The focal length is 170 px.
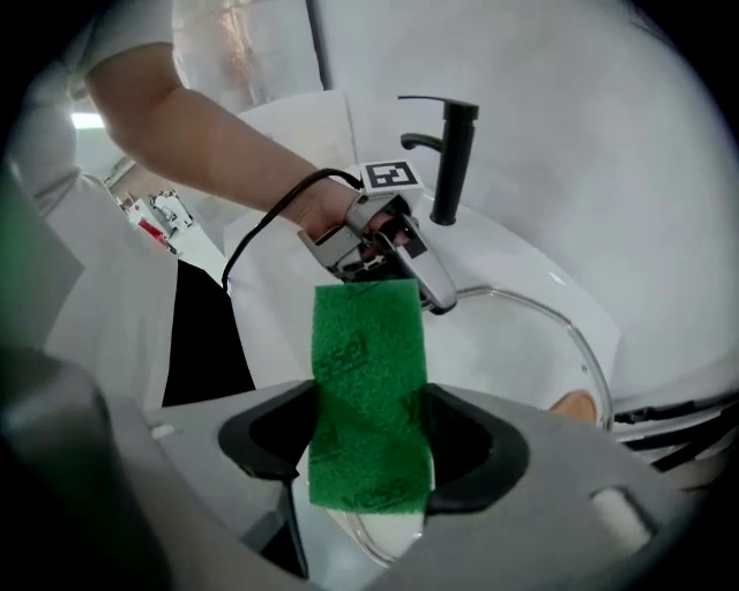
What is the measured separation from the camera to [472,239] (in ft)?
0.789

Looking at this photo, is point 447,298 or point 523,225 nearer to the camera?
point 447,298

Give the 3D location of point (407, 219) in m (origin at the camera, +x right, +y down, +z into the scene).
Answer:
(0.037, -0.075, 0.162)

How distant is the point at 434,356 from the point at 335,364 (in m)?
0.111

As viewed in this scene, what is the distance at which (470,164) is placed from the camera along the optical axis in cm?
23.6

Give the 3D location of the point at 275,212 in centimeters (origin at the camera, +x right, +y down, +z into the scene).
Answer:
(-10.2, -8.9, 16.4)

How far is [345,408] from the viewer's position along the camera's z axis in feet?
0.309

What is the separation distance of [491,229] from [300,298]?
31.3cm

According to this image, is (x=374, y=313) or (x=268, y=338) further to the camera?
(x=268, y=338)

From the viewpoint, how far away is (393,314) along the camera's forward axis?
10.6 centimetres

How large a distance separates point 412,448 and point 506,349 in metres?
0.148

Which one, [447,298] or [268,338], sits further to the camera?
[268,338]

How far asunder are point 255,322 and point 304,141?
1.682 feet

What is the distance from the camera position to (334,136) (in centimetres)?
41.3

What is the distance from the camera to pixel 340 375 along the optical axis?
0.099 meters

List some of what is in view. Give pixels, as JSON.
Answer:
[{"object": "lid", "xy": [582, 345]}]

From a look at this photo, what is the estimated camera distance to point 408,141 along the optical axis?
0.218 meters

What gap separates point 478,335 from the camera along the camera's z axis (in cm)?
17.1
